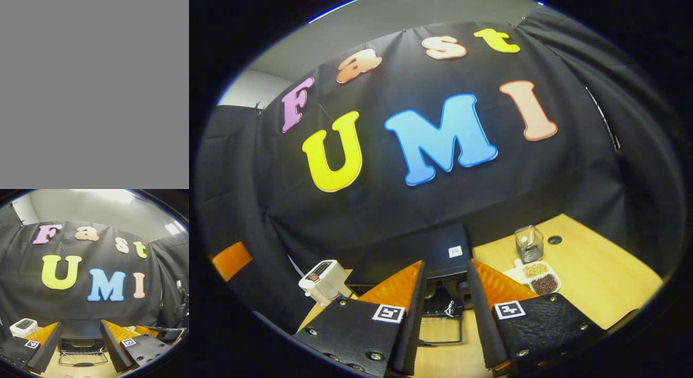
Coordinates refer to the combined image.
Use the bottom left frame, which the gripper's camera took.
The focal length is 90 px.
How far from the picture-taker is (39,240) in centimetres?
65.4

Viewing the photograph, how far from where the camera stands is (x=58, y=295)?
0.632 metres

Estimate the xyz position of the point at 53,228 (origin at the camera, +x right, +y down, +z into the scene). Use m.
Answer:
(-0.452, -0.770, 0.716)

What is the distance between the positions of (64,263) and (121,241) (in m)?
0.753

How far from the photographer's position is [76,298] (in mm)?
671

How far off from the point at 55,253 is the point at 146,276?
1068 millimetres

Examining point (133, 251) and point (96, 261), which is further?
point (133, 251)

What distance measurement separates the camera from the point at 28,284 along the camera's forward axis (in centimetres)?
56.0

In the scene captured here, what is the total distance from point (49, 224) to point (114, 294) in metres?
1.216

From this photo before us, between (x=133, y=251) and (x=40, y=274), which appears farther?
(x=133, y=251)

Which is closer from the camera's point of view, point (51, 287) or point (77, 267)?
point (51, 287)

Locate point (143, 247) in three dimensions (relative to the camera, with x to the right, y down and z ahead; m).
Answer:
(0.741, -0.576, 0.975)

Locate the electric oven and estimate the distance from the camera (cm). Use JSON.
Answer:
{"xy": [81, 337], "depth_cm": 34.6}

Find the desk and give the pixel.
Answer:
(83, 370)

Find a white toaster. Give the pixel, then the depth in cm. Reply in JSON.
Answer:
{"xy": [23, 325], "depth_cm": 32.4}

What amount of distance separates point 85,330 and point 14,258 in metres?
0.991

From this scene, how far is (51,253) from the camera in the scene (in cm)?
67.0

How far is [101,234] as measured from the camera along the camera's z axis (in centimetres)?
82.9

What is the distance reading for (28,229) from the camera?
60.0 cm

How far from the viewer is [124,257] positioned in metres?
0.859
